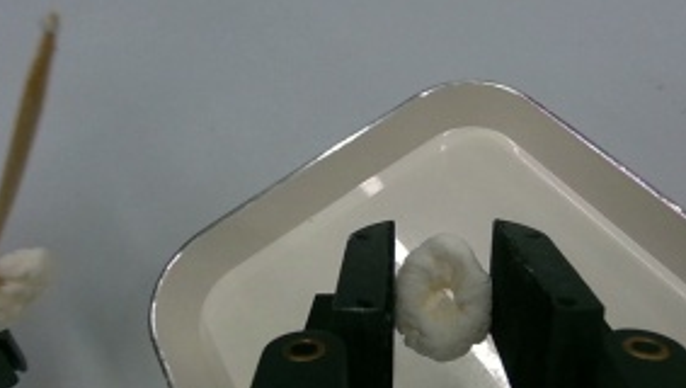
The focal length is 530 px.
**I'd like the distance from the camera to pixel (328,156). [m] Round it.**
0.19

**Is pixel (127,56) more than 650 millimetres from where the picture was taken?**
Nope

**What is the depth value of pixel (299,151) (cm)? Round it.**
23

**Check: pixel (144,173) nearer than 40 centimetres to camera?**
Yep

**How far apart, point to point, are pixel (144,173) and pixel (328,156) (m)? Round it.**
0.10

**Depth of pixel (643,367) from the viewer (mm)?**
59

